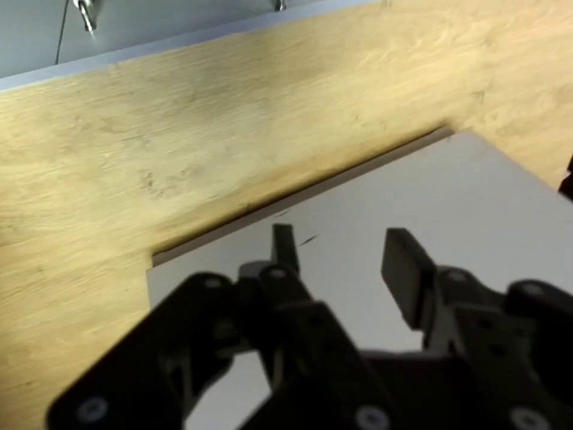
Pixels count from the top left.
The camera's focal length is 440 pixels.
Is the distance from the camera to pixel (304, 310) greater than the distance to pixel (82, 402)? -> yes
Need depth of pixel (354, 370) from the camera. Give it in millimeters. -> 81 millimetres, roughly.
What is the depth value of pixel (464, 298) (millimeters)? -> 120 millimetres, roughly.
Please tell me the depth of pixel (550, 408) as seen from the camera. Give it in millimeters. -> 75 millimetres.
How far away from the viewer does pixel (423, 271) sit (millimeters)? -> Close to 137 millimetres.
Tell me how far it is between pixel (423, 271) and pixel (474, 283). Give it in millimeters. -> About 15 millimetres apart.
